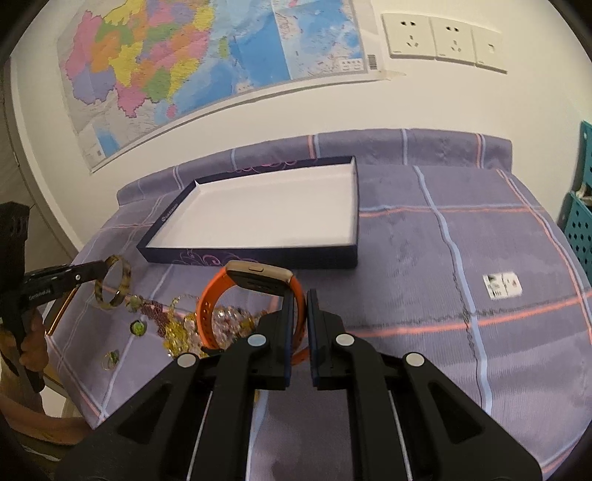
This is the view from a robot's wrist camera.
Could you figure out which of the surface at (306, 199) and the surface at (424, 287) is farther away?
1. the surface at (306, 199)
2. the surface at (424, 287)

1.

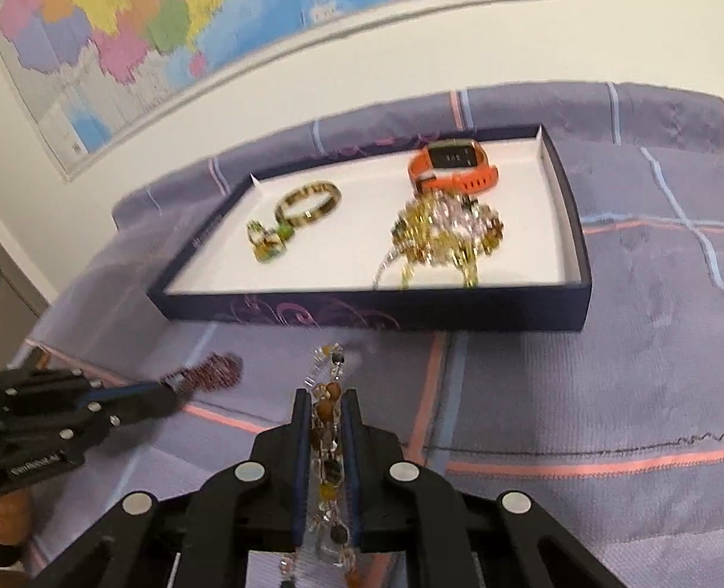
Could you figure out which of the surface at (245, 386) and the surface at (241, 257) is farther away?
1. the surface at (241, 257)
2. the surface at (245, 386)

1.

